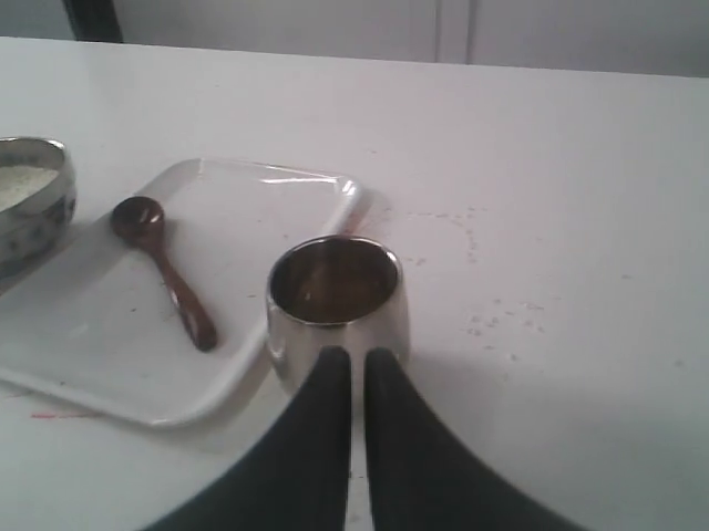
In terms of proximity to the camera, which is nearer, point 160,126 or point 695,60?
point 160,126

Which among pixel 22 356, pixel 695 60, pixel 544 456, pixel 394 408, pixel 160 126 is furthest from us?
pixel 695 60

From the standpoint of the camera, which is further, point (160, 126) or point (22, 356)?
point (160, 126)

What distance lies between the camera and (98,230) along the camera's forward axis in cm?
45.3

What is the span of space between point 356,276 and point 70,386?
0.593 ft

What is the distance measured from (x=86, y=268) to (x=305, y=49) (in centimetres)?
74.8

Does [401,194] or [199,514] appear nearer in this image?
[199,514]

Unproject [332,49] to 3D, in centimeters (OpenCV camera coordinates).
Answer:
(-3.7, -35.6, 102.0)

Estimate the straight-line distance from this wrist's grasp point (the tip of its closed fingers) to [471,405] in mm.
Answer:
199

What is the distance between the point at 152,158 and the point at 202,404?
0.329 m

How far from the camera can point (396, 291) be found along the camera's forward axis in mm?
273

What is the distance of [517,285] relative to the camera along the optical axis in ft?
1.217

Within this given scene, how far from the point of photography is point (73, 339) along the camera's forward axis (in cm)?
35.5

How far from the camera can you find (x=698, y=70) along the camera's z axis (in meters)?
0.770

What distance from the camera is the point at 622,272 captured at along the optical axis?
0.378m

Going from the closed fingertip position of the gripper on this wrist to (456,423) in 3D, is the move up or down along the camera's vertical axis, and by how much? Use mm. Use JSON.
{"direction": "down", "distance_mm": 65}

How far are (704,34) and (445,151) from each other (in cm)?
47.6

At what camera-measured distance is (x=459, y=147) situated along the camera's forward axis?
53.5 centimetres

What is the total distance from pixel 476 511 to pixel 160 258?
0.388 m

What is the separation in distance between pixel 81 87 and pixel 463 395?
0.683 metres

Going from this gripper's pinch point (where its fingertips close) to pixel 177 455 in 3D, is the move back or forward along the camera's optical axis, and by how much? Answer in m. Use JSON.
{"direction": "forward", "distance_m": 0.162}

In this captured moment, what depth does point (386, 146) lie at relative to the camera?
1.794ft

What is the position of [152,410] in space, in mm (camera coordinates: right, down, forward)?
(-111, 95, 305)

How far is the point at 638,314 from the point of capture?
34.8 cm

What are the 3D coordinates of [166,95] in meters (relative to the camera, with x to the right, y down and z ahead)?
(-0.238, -0.185, 0.702)

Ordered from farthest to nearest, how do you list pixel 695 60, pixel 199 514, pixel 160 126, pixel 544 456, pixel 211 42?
1. pixel 211 42
2. pixel 695 60
3. pixel 160 126
4. pixel 544 456
5. pixel 199 514

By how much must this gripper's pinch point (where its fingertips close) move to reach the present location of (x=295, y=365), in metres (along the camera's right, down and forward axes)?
(-0.027, 0.029, 0.145)
